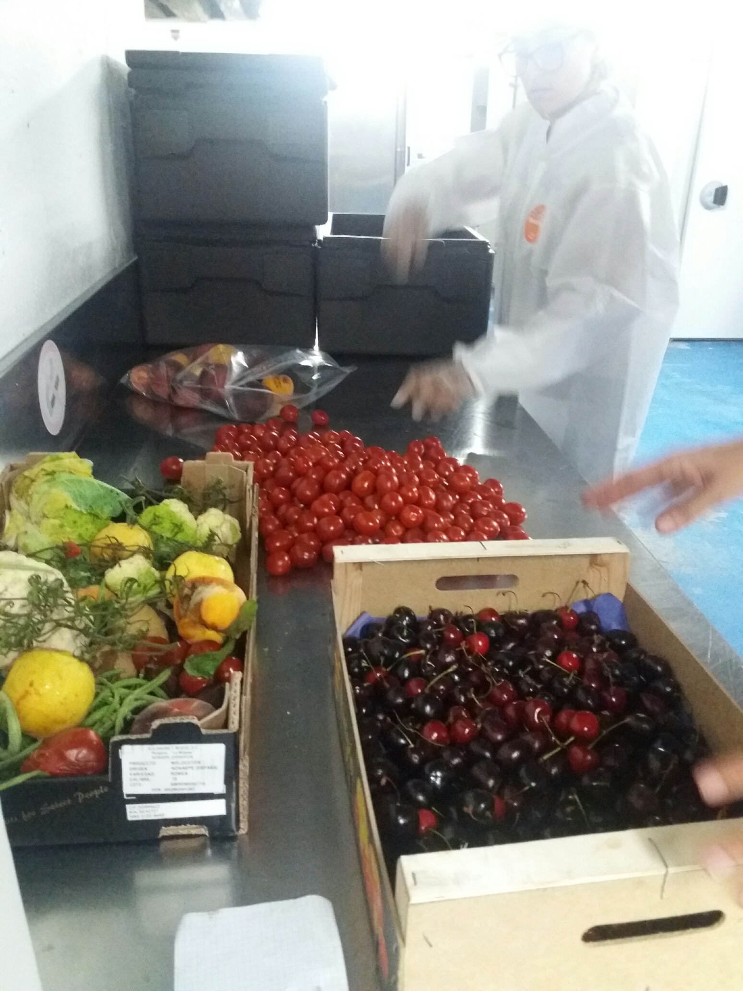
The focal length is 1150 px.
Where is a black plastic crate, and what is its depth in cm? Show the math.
Position in the image: (230, 138)
Edges: (133, 120), (327, 158)
Apparent size = √((327 - 133)² + (158 - 120)²) = 198 px
Physical size ≈ 36.6 cm
Depth = focal length · physical size / apparent size = 1150 · 36.6 / 198 = 212.6 cm
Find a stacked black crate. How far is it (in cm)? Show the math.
Position in the image: (228, 194)
Edges: (226, 55), (232, 343)
Apparent size = √((232 - 226)² + (343 - 55)²) = 288 px
Physical size ≈ 54.1 cm
Depth = focal length · physical size / apparent size = 1150 · 54.1 / 288 = 216.0 cm
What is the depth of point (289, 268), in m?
2.228
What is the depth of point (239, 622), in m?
1.253
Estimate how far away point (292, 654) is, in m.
1.387
